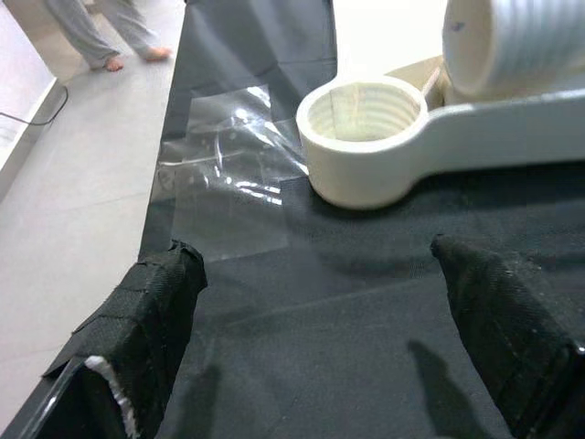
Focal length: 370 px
> In this photo, does the socket seen at (366, 114) lie less than 11 cm from the point the shot was taken from? Write 1 for yes and 0 for no.
0
> Compute the depth of pixel (235, 35) in camera coordinates. Reply in plain English.
From the lens, pixel (235, 35) is about 29.7 cm away.
> Compare the depth of pixel (337, 370) and pixel (194, 91); which is closer to the camera? Reply in plain English.
Comparing pixel (337, 370) with pixel (194, 91), the nearer to the camera is pixel (337, 370).
> What's the spatial distance between pixel (173, 93) and pixel (194, 91)? Reply in plain English.
A straight line from pixel (173, 93) to pixel (194, 91) would be 1.6 cm long.
> Depth reading at pixel (173, 93)? Reply in plain English.
The camera's distance to pixel (173, 93) comes out to 25.8 cm.
> Kindly provide the distance between pixel (235, 35) and the socket seen at (366, 114). Reply in plain English.
The real-world distance between pixel (235, 35) and the socket seen at (366, 114) is approximately 16.1 cm.
